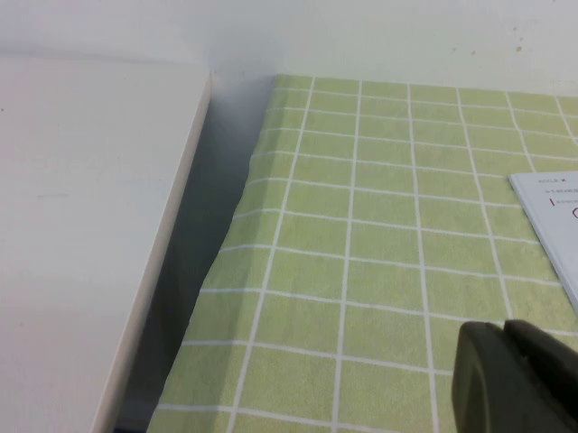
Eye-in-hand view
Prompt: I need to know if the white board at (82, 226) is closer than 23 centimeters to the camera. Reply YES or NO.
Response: NO

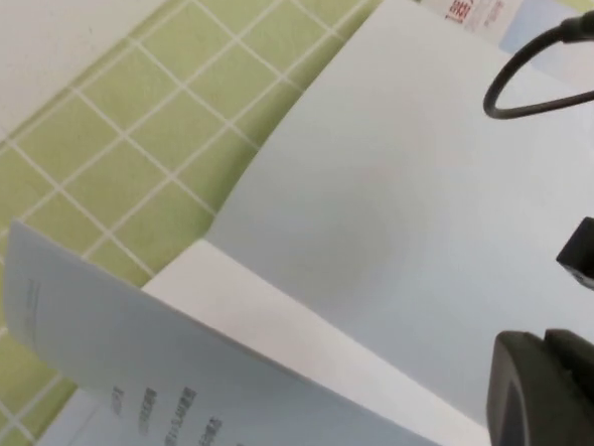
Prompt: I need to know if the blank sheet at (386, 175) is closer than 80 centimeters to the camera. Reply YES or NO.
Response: YES

